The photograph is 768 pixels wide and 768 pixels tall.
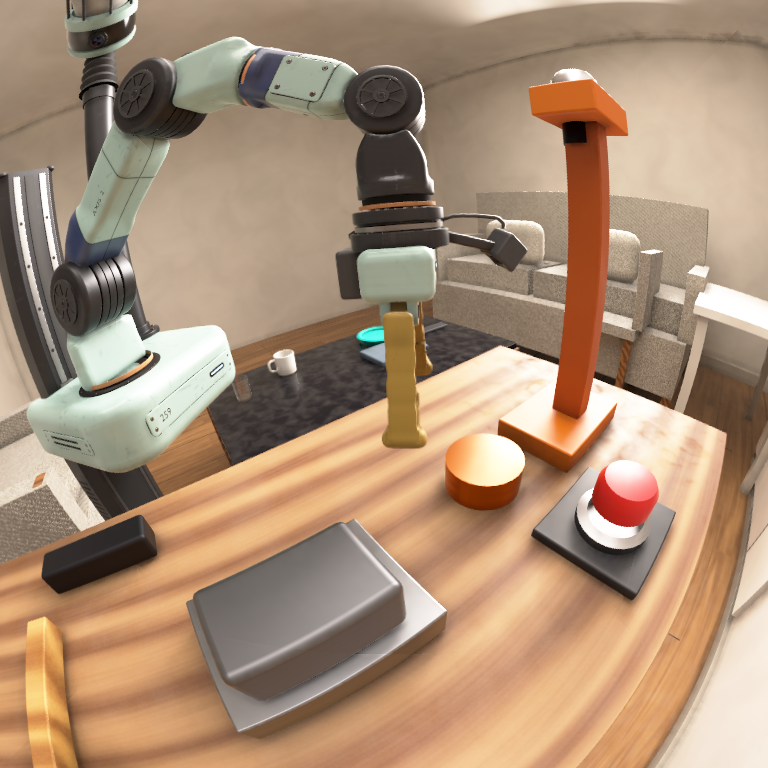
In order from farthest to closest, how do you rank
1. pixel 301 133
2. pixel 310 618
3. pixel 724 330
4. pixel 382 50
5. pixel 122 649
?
pixel 301 133 > pixel 382 50 > pixel 724 330 > pixel 122 649 > pixel 310 618

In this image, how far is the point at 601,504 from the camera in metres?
0.201

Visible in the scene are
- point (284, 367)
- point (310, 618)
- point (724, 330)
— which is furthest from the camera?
point (724, 330)

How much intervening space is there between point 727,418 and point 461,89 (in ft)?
12.826

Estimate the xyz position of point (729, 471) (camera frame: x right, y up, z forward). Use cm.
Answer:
(168.9, -42.8, 103.5)

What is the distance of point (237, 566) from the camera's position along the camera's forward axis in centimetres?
23.3

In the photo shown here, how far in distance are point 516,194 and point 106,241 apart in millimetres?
2890

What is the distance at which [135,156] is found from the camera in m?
0.194

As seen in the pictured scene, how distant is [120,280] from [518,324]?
2.217m

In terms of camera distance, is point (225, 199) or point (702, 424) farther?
point (225, 199)

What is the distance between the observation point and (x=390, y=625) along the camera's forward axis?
0.496 ft

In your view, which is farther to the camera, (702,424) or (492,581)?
(702,424)

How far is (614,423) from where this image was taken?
343mm

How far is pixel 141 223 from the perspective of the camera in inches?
86.34

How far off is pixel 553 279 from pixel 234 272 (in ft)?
8.719

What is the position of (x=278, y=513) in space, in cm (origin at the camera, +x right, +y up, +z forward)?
(-9.5, -11.7, 28.6)

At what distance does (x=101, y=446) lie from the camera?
260mm

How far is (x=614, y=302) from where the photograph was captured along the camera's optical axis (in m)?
1.631

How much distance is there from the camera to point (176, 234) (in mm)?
2423

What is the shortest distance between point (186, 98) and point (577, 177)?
32.6cm

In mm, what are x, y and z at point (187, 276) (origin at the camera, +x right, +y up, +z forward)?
(-1748, 956, 2619)

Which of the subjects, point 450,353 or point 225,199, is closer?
point 450,353

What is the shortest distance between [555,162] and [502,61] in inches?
49.58
